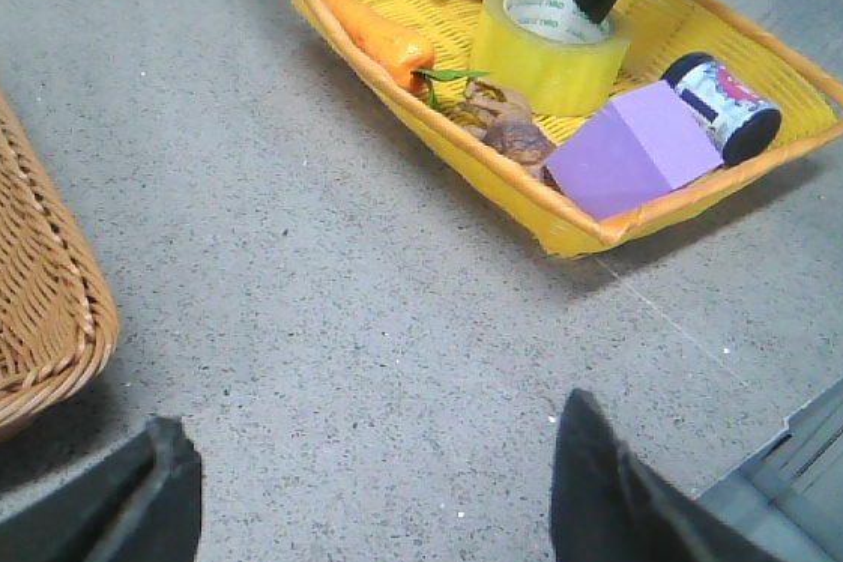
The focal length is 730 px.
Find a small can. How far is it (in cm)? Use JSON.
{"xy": [740, 119], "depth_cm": 48.7}
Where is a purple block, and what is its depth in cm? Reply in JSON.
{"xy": [642, 148], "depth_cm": 39.2}
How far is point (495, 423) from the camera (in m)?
0.350
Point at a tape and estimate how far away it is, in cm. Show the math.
Position in the image: (538, 47)
Opposite edges: (479, 20), (615, 77)
Size in pixels = √((615 − 479)² + (77 − 20)²) = 147 px
Actual size ≈ 10.5 cm
Depth = focal length × actual size / size in pixels = 730 × 10.5 / 147 = 52.1 cm
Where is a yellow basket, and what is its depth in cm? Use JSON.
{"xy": [679, 20], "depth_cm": 57.6}
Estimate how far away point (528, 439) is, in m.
0.346
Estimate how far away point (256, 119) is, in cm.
49.7
